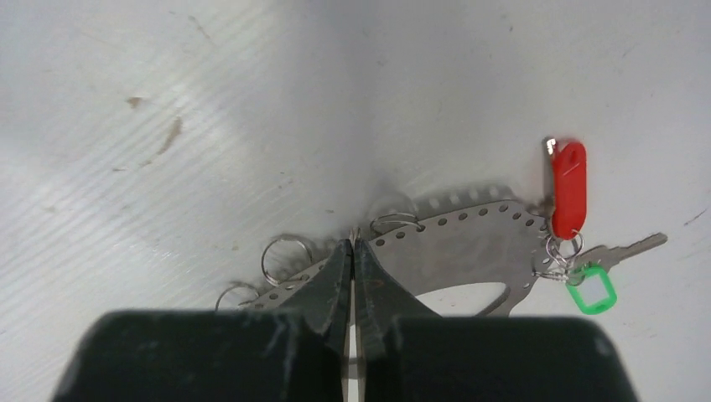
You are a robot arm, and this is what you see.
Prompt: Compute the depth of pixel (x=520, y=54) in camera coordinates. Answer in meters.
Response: 0.138 meters

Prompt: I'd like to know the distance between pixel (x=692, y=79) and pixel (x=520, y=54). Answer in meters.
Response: 0.082 meters

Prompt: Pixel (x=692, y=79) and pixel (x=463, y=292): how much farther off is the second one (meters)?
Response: 0.050 meters

